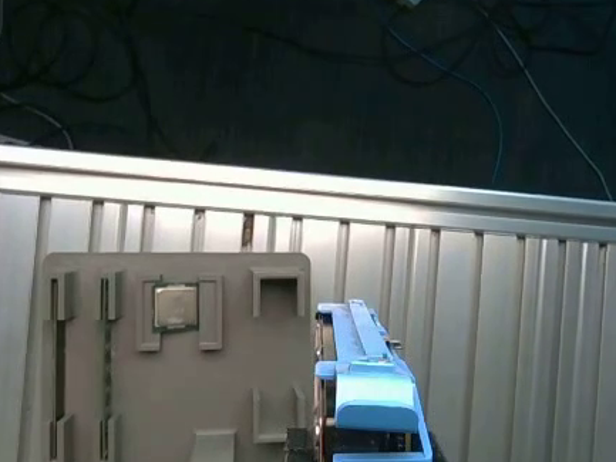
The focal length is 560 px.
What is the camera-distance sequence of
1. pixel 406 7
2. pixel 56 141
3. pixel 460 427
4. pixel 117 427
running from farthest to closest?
pixel 406 7 > pixel 56 141 > pixel 460 427 > pixel 117 427

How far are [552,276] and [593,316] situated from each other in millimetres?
55

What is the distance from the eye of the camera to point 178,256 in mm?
451

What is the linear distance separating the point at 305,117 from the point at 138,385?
97.5cm

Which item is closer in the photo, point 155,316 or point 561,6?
point 155,316

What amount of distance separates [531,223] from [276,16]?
39.61 inches

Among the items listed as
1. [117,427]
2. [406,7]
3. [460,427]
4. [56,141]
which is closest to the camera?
[117,427]

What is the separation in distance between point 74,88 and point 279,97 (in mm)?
457

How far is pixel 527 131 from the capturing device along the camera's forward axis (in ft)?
4.566

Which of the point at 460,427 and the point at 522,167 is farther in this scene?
the point at 522,167

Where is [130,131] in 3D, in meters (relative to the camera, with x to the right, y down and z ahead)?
(-0.400, -0.224, 1.286)

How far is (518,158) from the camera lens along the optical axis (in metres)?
1.390

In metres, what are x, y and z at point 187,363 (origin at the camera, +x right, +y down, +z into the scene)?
(-0.095, 0.105, 0.449)

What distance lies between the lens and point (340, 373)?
4.89 inches

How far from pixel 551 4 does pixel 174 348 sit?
1.363 metres

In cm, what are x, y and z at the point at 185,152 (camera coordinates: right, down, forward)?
(-27.8, -17.8, 129.7)

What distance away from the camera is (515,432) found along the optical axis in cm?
48.7

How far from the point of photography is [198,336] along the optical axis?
449 mm

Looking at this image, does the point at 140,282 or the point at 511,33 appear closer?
the point at 140,282

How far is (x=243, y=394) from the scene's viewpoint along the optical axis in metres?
0.453

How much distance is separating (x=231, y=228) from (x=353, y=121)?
3.050 ft

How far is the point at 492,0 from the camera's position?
1.379 m

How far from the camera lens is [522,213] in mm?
491
